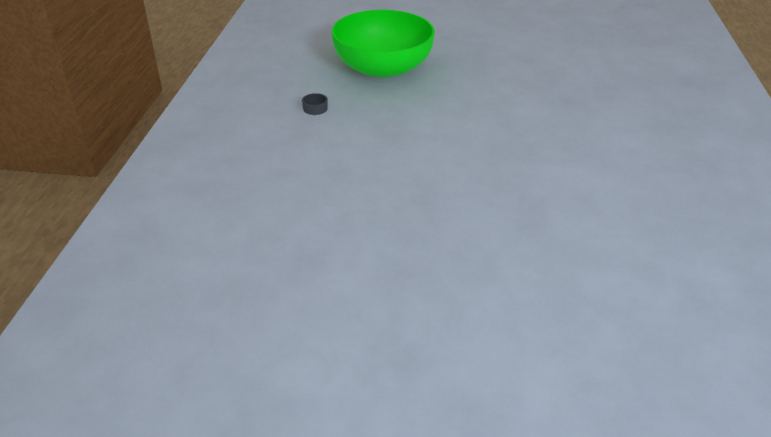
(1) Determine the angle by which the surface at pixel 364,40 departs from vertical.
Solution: 43 degrees
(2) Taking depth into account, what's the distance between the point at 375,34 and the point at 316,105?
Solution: 0.19 m
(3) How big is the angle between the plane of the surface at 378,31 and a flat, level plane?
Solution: 59 degrees
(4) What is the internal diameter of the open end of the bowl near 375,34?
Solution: 0.12 m
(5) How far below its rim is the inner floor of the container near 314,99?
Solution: 0.01 m
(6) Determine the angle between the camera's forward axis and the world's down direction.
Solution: 51 degrees
